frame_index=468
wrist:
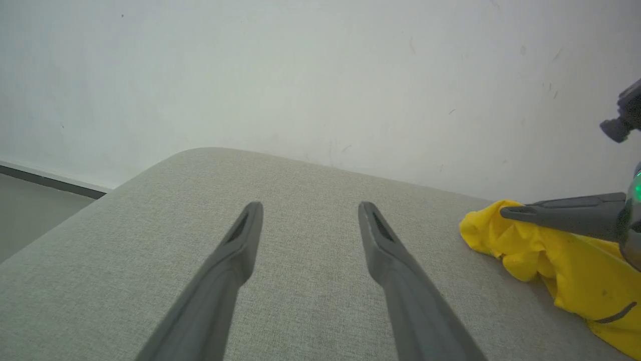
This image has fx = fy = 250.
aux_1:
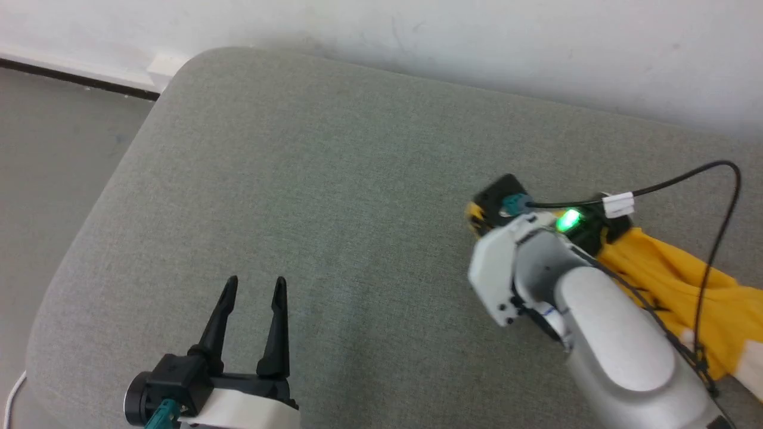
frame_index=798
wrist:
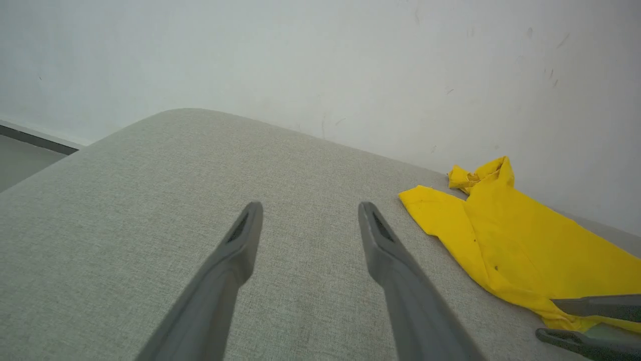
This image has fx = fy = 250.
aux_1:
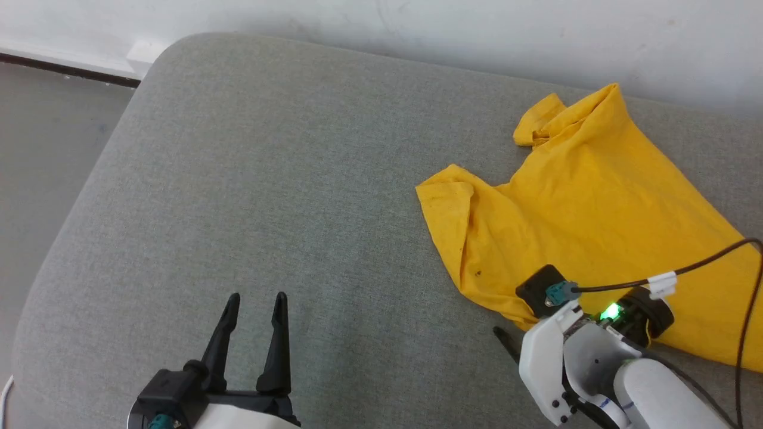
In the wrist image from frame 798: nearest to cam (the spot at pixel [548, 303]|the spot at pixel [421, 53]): The spot at pixel [548, 303].
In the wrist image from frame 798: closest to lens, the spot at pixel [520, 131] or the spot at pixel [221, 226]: The spot at pixel [221, 226].
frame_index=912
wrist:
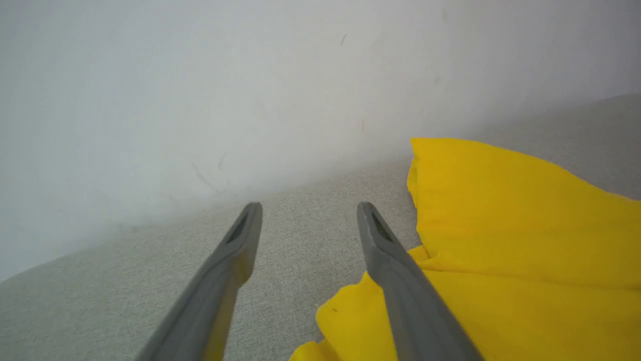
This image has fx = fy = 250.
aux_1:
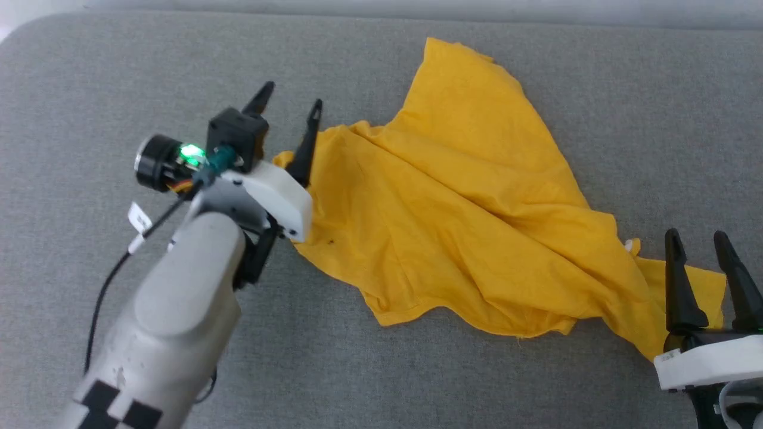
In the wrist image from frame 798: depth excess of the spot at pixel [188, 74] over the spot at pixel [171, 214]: 0.35 m.
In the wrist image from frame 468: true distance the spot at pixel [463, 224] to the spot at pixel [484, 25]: 0.38 m.
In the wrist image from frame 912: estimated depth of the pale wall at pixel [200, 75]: 0.29 m.
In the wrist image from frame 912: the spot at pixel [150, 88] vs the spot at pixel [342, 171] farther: The spot at pixel [342, 171].
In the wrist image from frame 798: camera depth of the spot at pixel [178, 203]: 0.24 m.
